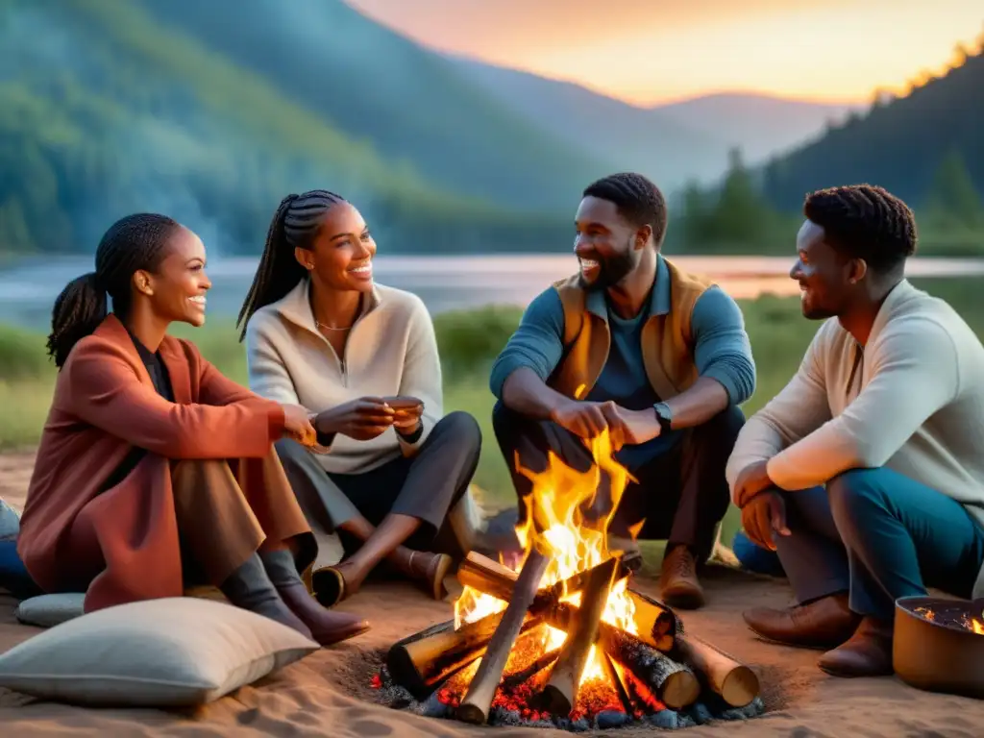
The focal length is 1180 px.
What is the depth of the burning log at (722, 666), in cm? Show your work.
Opposite edges: (676, 635), (754, 699)
Actual size ≈ 27.6 cm
Size in pixels = √((754 − 676)² + (699 − 635)²) = 101 px
Distance = focal length × actual size / size in pixels = 1180 × 27.6 / 101 = 322.5 cm
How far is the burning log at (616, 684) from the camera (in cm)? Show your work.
Opposite edges: (602, 651), (634, 716)
Actual size ≈ 20.4 cm
Size in pixels = √((634 − 602)² + (716 − 651)²) = 72 px
Distance = focal length × actual size / size in pixels = 1180 × 20.4 / 72 = 334.3 cm
